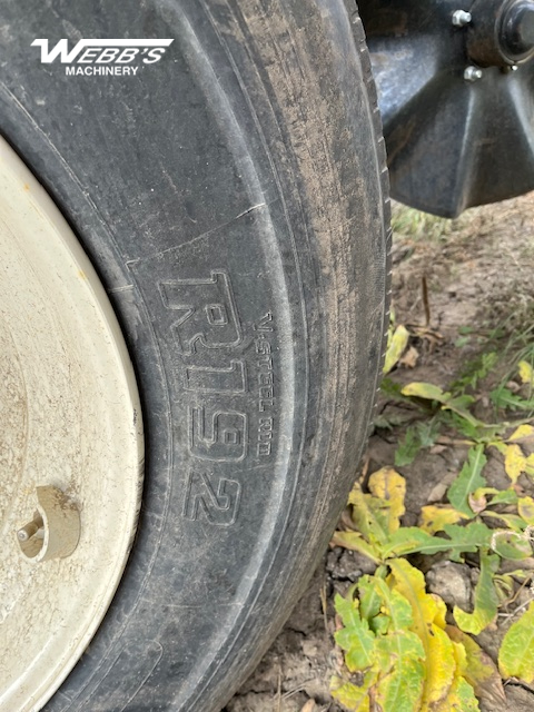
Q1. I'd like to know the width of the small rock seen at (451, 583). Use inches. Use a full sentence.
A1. To fit around the small rock seen at (451, 583), the fingers should spread 1.9 in.

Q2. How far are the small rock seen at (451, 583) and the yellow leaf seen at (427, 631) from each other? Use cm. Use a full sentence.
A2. The small rock seen at (451, 583) and the yellow leaf seen at (427, 631) are 7.1 cm apart.

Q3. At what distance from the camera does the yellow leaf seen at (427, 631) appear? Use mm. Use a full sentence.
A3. The yellow leaf seen at (427, 631) sits 1302 mm from the camera.

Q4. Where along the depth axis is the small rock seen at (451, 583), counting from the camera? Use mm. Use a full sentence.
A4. Measured from the camera, the small rock seen at (451, 583) is 1344 mm away.

